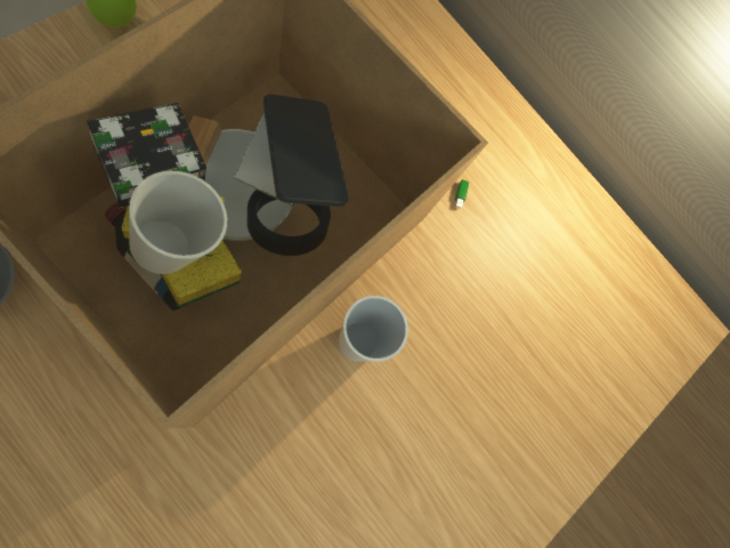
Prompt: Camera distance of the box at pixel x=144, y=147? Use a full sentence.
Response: Along the camera's viewing axis, the box at pixel x=144, y=147 is 51.8 cm out.

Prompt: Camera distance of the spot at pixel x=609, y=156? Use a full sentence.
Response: Along the camera's viewing axis, the spot at pixel x=609, y=156 is 81.6 cm out.

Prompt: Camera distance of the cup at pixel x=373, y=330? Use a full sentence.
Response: Along the camera's viewing axis, the cup at pixel x=373, y=330 is 69.3 cm out.

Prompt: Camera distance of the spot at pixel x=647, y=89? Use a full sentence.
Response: Along the camera's viewing axis, the spot at pixel x=647, y=89 is 70.4 cm out.

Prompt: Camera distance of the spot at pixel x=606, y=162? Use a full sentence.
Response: Along the camera's viewing axis, the spot at pixel x=606, y=162 is 82.7 cm out.

